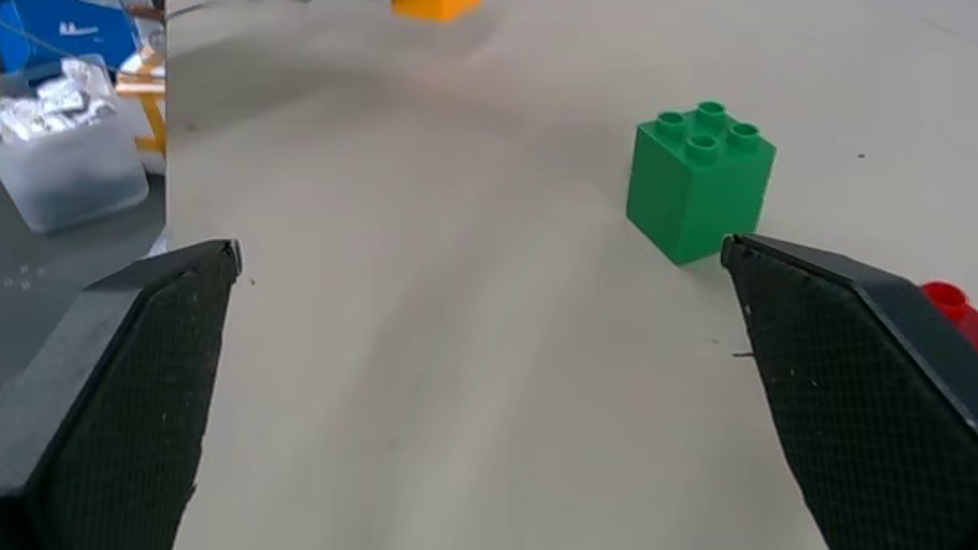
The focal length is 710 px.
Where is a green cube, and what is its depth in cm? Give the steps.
Position in the image: (700, 182)
Edge pixels: (631, 167), (763, 200)
Apparent size = √((763 - 631)² + (200 - 167)²) = 136 px
Actual size ≈ 4.3 cm
Depth = focal length × actual size / apparent size = 710 × 4.3 / 136 = 22.4 cm
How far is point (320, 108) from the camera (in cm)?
32.9
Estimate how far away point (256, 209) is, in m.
0.27
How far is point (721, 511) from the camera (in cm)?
16.0
